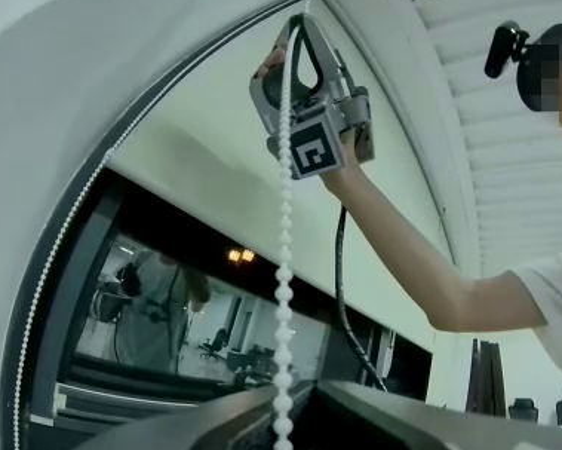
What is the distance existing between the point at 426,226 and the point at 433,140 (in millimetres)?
489

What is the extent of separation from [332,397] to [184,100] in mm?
371

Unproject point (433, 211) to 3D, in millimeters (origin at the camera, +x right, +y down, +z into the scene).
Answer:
(1010, -129, 1310)

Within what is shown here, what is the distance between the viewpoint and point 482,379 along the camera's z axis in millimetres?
1460

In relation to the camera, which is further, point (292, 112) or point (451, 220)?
point (451, 220)

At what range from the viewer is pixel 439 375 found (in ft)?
3.369

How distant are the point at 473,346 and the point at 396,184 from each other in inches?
96.86

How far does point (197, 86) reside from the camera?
31.8 cm

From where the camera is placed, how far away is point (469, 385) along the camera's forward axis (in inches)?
59.07

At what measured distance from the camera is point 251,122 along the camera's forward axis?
1.228 ft

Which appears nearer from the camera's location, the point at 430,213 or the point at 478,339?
the point at 430,213

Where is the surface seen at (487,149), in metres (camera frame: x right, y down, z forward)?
(1.369, -0.605, 1.168)

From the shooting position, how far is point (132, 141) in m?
0.249

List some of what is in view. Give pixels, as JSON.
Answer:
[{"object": "bead chain", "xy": [283, 282]}]

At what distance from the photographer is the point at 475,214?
5.234ft

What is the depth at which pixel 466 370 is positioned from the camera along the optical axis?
5.208ft

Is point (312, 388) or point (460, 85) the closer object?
point (312, 388)

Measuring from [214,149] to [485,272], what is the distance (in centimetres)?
335.2
